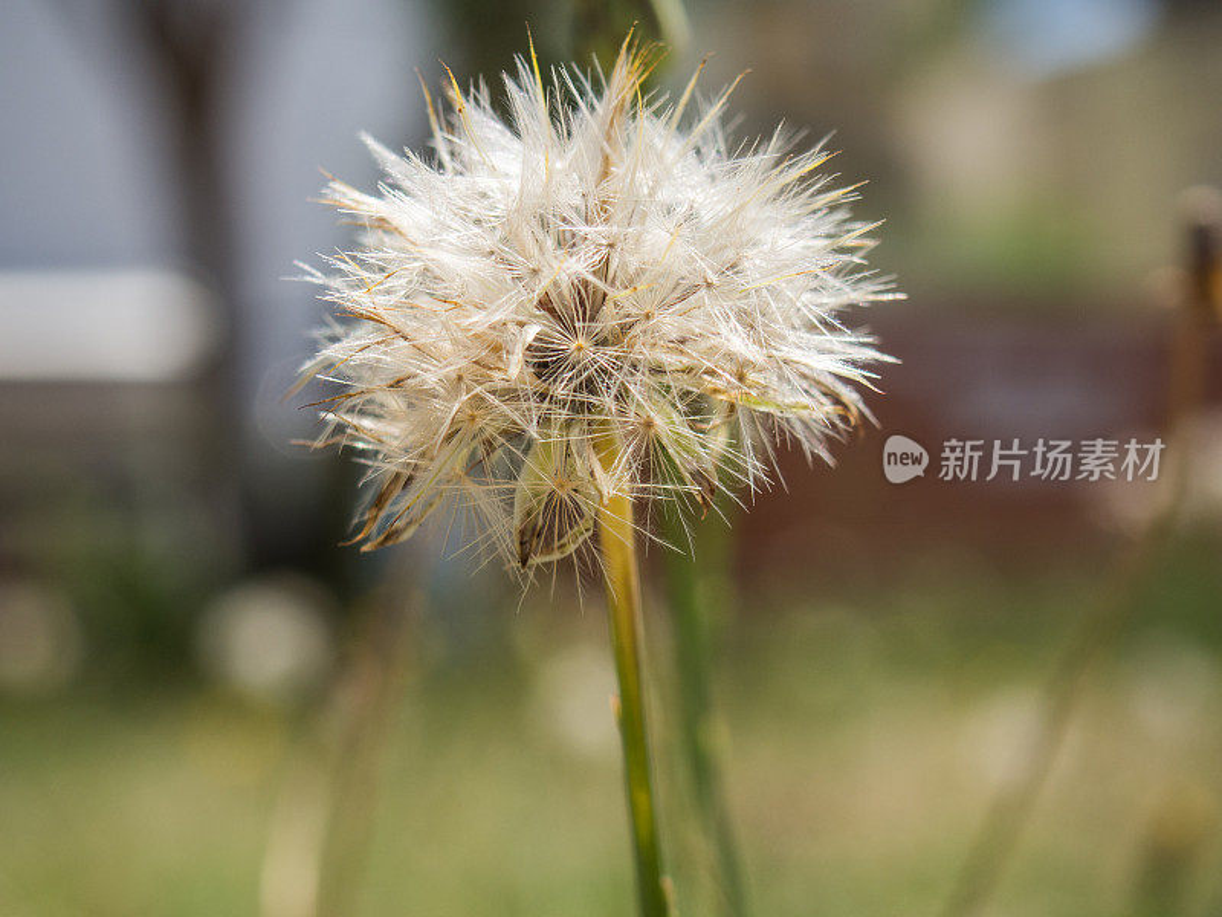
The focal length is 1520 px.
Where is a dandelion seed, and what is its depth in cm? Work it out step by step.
Position in the image: (587, 312)
Edge pixels: (307, 372), (866, 243)
Apparent size = sqrt((866 - 307)**2 + (372 - 243)**2) = 574 px
True size ~ 4.1 cm
Distance = focal length * true size / apparent size = 1520 * 4.1 / 574 = 10.9 cm
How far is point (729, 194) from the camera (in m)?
0.112
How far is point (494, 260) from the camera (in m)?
0.110
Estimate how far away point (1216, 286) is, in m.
0.133
